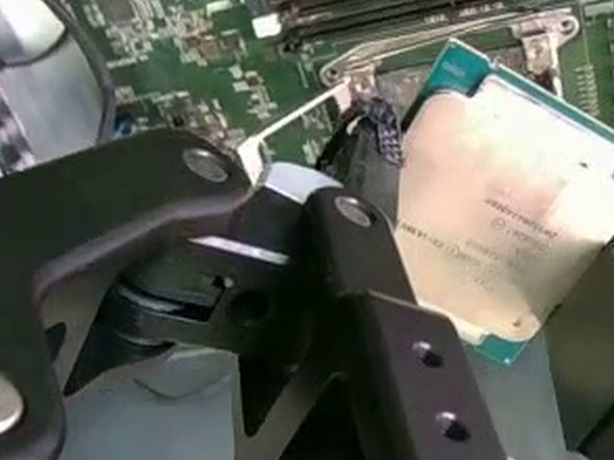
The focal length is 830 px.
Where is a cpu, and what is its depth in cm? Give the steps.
Location: (527, 205)
Edge pixels: (403, 153), (588, 260)
Size in the image = sqrt((588 - 403)^2 + (260 - 153)^2) = 214 px
Physical size ≈ 4.1 cm
Distance = focal length * physical size / size in the image = 830 * 4.1 / 214 = 15.9 cm
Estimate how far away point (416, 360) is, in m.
0.088
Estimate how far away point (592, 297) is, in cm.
15.6
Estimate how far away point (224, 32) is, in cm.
32.6
